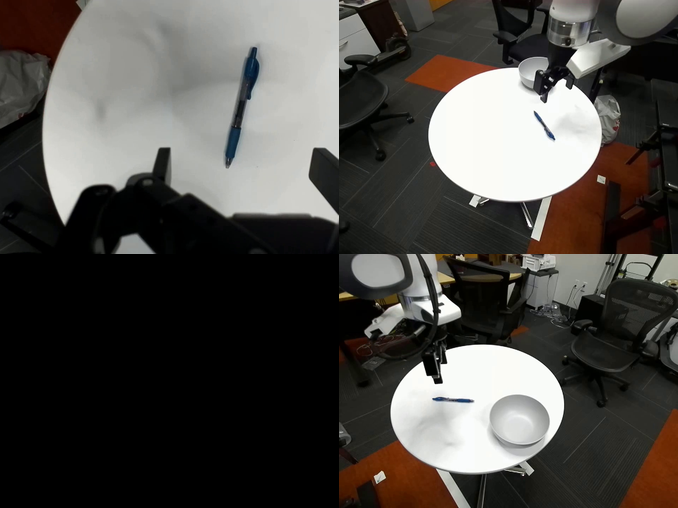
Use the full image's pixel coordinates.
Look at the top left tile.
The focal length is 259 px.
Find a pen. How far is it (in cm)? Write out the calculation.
Position in the image: (240, 108)
Endpoints: (229, 165), (256, 47)
Apparent span = sqrt((256 - 229)^2 + (165 - 47)^2) = 121 px
Real span ≈ 13.0 cm
Depth = focal length * real span / apparent span = 259 * 13.0 / 121 = 27.8 cm
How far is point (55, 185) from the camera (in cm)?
33.1
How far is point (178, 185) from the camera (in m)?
0.317
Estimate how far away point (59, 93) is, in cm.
28.8
